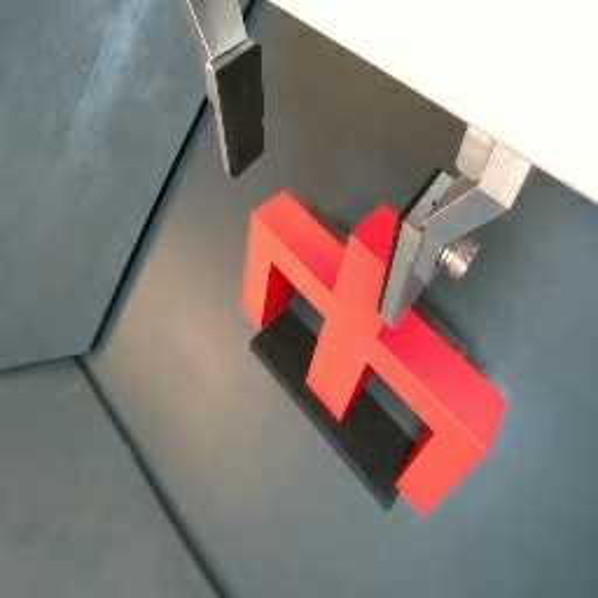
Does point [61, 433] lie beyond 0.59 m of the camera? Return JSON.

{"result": false}

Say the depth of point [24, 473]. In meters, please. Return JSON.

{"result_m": 0.311}

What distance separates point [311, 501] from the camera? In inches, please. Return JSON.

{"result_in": 10.7}

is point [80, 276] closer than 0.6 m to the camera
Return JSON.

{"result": true}

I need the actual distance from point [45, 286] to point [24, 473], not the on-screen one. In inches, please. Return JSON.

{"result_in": 4.8}

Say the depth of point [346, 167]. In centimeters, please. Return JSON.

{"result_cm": 27.3}

